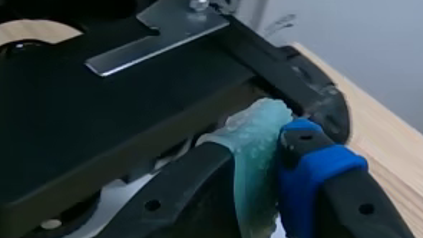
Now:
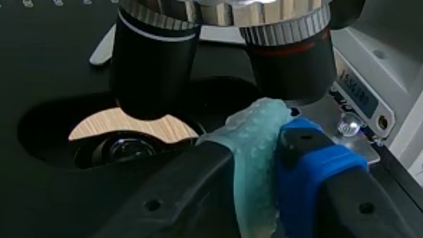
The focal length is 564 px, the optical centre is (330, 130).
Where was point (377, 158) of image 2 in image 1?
[229, 24]
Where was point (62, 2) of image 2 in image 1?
out of view
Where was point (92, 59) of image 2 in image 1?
out of view
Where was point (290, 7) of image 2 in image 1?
out of view
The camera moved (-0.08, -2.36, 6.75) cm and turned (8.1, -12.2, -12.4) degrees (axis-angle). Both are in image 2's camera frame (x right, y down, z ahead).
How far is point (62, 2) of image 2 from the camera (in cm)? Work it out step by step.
Same point in image 1: out of view, so can't triangulate
Depth by eye: about 19.7 cm
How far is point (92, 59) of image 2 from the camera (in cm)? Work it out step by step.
Same point in image 1: out of view, so can't triangulate
Depth by eye: about 18.0 cm
